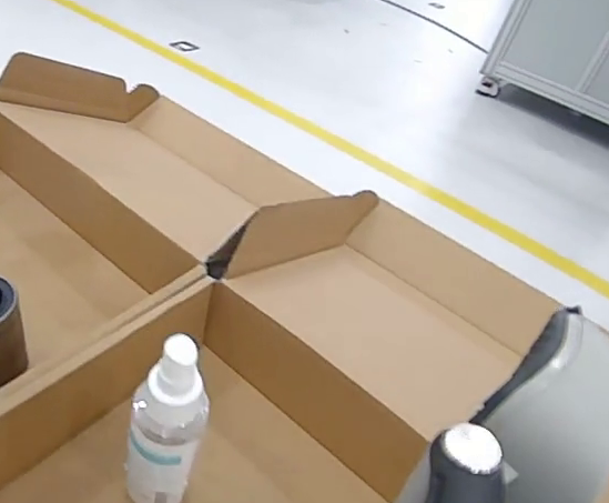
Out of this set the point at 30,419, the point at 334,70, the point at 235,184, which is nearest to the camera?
the point at 30,419

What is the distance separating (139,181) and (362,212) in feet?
0.72

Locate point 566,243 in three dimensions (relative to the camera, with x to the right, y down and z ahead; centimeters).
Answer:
(86.1, -2.1, 194.3)

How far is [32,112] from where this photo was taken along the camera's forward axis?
1.664 feet

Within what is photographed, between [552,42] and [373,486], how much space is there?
102.77 inches

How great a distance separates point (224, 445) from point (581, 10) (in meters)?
2.62

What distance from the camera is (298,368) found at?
0.36 metres

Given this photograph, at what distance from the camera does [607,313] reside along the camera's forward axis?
169.1cm

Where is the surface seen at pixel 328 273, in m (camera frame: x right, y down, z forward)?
(0.017, 0.020, 0.460)

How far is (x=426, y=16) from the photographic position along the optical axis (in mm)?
3836

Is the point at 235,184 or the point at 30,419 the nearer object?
the point at 30,419

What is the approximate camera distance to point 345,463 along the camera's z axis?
360 millimetres

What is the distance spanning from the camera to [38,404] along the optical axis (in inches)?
10.87

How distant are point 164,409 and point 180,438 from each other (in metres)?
0.02

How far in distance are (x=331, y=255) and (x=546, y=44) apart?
2.45 m

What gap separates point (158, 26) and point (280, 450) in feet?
8.91

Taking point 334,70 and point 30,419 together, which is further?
point 334,70

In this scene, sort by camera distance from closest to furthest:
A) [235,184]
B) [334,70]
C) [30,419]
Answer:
[30,419], [235,184], [334,70]

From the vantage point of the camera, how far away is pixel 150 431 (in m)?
0.25

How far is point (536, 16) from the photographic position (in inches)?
98.99

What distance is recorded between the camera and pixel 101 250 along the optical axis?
0.45 metres

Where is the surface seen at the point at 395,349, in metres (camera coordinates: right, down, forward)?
(0.062, 0.070, 0.389)

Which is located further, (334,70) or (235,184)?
(334,70)
